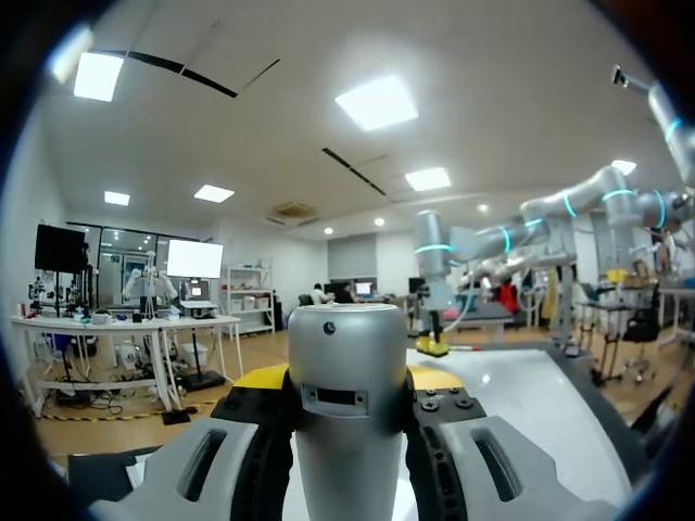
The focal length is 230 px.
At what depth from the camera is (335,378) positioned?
0.074 meters

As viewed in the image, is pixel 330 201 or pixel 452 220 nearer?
pixel 330 201

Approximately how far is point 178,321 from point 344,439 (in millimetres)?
2093

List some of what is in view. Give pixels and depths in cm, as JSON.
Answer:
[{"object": "probe", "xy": [348, 395], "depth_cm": 7.4}]

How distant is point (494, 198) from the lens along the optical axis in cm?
357.9

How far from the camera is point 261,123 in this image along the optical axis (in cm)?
189.7

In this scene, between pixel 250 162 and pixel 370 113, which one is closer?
pixel 370 113

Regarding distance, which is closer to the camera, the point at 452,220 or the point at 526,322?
the point at 526,322

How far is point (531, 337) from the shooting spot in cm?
295.1

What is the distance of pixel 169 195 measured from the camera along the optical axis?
298.0 centimetres

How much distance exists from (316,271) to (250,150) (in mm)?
4340

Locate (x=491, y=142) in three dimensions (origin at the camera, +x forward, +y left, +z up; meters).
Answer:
(2.145, -1.704, 1.548)

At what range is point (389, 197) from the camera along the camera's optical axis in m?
4.039

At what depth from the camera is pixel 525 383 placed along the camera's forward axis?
375 millimetres

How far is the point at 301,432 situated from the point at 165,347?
6.253ft

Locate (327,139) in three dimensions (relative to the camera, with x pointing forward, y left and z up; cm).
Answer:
(232.9, 29.1, 147.5)

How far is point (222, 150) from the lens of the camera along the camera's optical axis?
220.2cm

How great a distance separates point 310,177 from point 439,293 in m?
3.099
